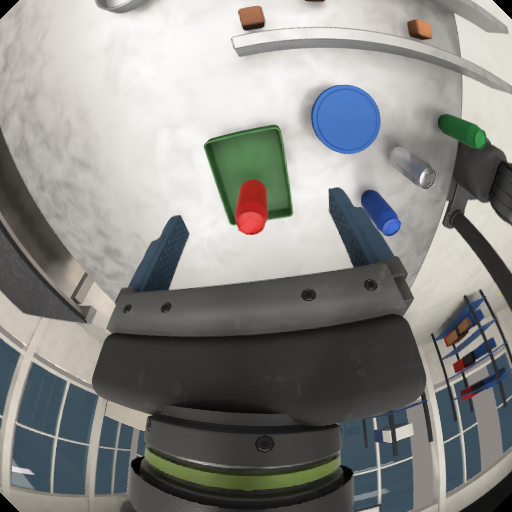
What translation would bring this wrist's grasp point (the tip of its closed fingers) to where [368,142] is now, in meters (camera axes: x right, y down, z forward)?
(0.150, -0.117, 0.071)

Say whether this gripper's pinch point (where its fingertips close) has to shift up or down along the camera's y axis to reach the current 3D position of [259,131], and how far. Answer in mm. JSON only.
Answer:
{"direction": "up", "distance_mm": 134}

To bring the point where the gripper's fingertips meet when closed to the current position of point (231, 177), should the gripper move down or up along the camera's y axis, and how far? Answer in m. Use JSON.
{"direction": "up", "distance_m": 0.094}

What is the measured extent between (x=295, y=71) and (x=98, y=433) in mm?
6123

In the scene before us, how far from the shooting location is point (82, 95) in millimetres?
192

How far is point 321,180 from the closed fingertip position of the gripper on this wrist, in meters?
0.224

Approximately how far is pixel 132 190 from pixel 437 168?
587 mm

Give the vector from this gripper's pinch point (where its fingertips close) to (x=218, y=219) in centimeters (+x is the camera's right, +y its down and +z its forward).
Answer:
(-6.8, -3.5, 23.1)

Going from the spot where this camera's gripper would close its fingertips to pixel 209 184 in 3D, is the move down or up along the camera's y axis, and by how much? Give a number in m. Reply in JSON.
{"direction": "up", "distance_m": 0.087}

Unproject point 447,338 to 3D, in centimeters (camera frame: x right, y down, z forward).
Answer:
(385.5, 166.1, 274.3)

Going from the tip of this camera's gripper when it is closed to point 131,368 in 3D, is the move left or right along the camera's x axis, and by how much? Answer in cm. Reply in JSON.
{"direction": "left", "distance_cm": 3.9}

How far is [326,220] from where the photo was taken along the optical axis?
37.7cm

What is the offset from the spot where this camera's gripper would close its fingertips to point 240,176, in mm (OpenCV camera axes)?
(-23, -94, 169)

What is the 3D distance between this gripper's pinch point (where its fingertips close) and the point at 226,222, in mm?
243

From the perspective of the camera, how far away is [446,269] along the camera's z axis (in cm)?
182.4

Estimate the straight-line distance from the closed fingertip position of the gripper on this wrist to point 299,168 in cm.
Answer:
20.4

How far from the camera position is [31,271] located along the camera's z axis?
88.8 centimetres

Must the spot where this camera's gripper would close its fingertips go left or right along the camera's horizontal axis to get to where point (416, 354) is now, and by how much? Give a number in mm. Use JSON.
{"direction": "right", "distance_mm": 44}

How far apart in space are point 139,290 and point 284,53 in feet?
1.041

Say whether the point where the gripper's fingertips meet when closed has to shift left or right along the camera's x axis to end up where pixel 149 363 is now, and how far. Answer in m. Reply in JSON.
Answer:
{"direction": "left", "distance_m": 0.032}
